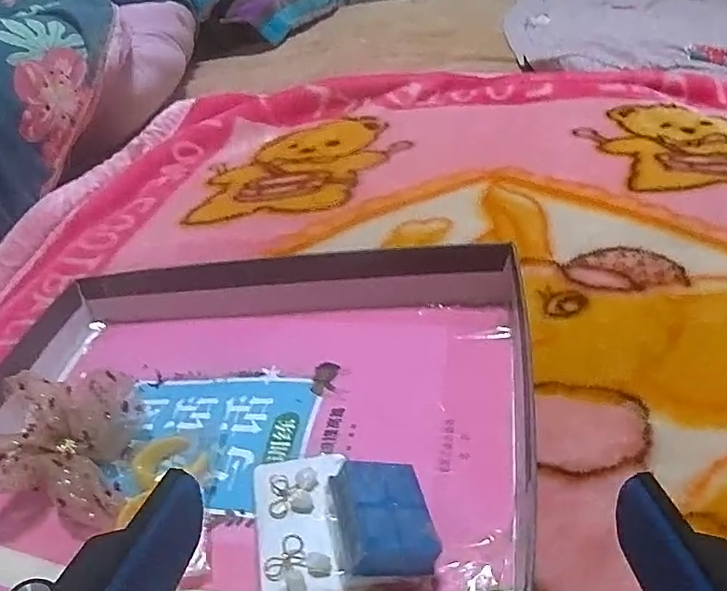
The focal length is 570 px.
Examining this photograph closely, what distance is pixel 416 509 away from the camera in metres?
0.189

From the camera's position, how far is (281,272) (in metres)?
0.340

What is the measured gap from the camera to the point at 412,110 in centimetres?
62.0

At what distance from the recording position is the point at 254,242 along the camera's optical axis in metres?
0.437

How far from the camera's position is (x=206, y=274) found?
0.351 m

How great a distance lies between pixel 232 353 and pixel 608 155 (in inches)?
13.92

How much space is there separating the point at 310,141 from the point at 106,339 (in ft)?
1.044

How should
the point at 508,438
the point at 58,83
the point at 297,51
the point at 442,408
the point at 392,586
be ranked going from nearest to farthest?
the point at 392,586, the point at 508,438, the point at 442,408, the point at 58,83, the point at 297,51

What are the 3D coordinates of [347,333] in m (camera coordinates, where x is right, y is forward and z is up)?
(-0.009, 0.321, -0.021)

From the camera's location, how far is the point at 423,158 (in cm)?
50.5

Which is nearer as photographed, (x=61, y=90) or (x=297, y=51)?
(x=61, y=90)

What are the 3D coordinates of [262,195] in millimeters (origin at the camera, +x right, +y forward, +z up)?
(-92, 504, 90)

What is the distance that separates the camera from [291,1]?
1.276m

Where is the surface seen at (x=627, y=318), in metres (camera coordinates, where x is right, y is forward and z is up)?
(0.145, 0.290, -0.011)

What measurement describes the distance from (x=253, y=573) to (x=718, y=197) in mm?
404

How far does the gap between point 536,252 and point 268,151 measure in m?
0.344

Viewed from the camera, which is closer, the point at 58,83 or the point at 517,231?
the point at 517,231

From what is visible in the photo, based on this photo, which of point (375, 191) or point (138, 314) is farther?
point (375, 191)

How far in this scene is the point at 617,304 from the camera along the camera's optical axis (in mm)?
301

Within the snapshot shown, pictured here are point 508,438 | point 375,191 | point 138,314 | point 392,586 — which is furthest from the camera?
point 375,191

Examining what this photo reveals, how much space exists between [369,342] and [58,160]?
1.514 ft

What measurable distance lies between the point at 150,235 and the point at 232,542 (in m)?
0.345

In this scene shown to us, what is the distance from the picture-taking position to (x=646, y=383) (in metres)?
0.250
